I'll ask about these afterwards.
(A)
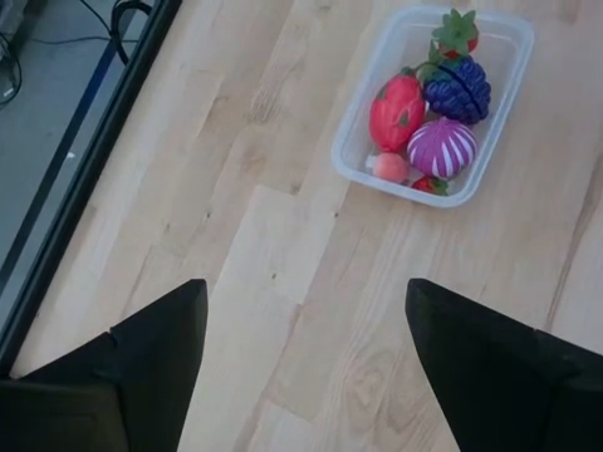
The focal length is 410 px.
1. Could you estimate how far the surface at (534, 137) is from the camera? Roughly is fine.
0.37 metres.
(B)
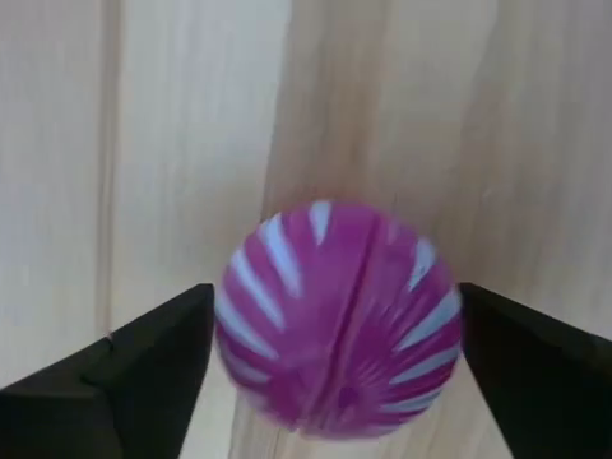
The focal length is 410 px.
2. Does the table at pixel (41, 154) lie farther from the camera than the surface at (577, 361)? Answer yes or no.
Yes.
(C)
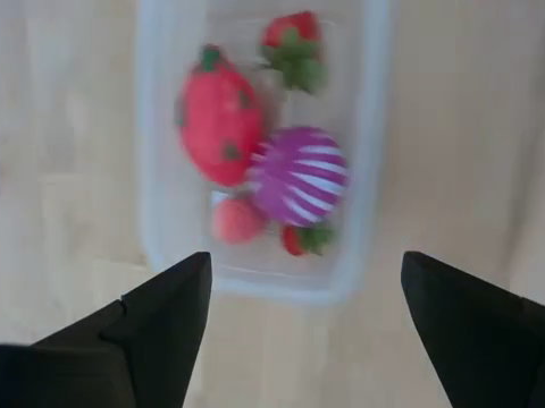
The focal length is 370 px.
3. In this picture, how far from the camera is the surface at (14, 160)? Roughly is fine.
0.29 metres.
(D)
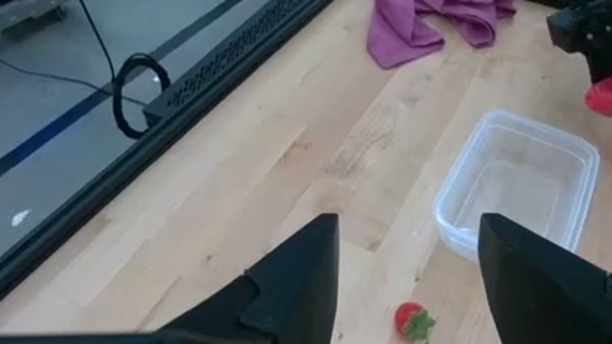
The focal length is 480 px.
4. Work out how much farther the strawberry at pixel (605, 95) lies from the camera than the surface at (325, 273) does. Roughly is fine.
0.39 metres.
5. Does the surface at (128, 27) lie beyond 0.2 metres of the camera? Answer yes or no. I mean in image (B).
No.
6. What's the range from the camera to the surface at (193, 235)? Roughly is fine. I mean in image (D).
0.46 metres.
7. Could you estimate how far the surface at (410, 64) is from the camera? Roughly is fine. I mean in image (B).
0.10 metres.
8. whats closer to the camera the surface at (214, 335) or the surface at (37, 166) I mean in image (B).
The surface at (214, 335).
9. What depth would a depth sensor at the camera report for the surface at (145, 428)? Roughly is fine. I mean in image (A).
0.07 metres.
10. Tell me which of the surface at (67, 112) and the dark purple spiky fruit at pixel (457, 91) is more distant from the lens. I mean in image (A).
The surface at (67, 112).
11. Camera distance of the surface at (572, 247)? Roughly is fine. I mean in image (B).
0.11 metres.
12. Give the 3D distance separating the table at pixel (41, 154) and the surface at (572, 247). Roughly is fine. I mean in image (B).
0.15 metres.
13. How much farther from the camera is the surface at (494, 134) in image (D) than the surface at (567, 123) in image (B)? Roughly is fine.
0.38 metres.
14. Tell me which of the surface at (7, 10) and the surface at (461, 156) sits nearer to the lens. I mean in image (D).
The surface at (461, 156).
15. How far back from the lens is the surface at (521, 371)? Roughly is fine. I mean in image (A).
0.07 metres.
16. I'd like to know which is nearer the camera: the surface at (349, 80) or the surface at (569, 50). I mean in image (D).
The surface at (569, 50).
